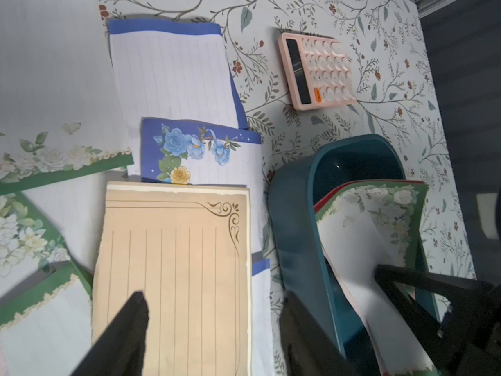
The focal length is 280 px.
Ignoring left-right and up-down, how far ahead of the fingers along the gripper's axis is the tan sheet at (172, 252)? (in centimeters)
9.6 centimeters.
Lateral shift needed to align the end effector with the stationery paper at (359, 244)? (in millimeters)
Right by 141 millimeters.
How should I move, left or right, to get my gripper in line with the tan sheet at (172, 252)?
Left.
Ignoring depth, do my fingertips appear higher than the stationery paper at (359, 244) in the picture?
No.
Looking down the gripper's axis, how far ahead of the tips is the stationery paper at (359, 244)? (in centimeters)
13.5 centimeters.
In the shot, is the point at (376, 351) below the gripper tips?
Yes.
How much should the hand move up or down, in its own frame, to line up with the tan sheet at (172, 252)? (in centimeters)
Down by 7.7 centimeters.
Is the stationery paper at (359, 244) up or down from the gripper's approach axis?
Down.
